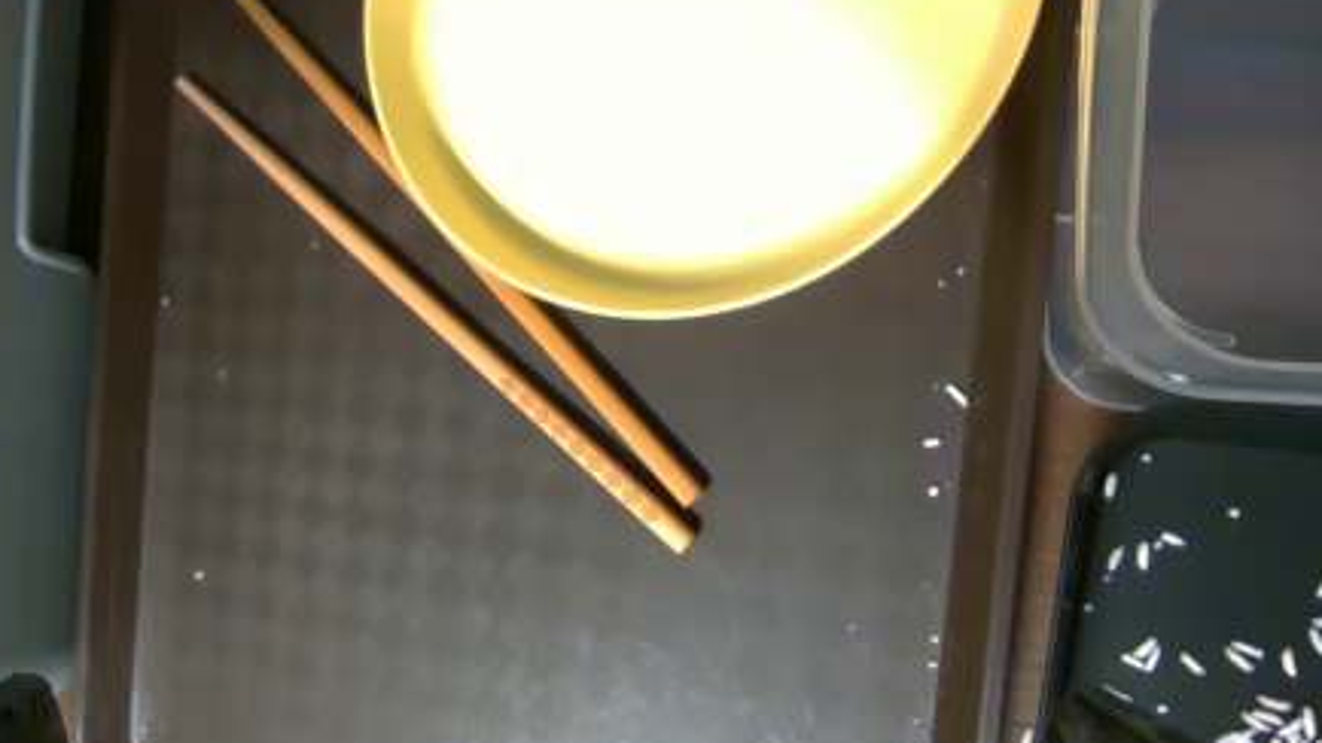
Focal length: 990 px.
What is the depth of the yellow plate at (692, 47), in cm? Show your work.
Real size ≈ 17.5 cm
Edge pixels: (373, 91), (1003, 91)
Size in pixels = 1003 - 373 = 630 px
Distance from the camera = focal length * real size / size in pixels = 990 * 17.5 / 630 = 27.5 cm
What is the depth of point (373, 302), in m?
0.321
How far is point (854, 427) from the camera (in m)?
0.261
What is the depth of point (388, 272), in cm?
31.6
